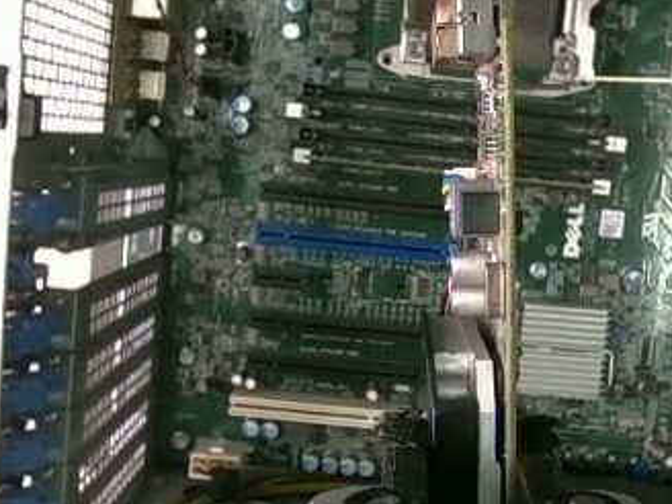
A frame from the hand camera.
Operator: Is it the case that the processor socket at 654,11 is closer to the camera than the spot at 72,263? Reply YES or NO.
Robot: NO
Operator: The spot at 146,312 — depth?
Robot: The spot at 146,312 sits about 0.377m away.
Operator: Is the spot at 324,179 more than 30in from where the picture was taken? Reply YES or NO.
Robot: NO
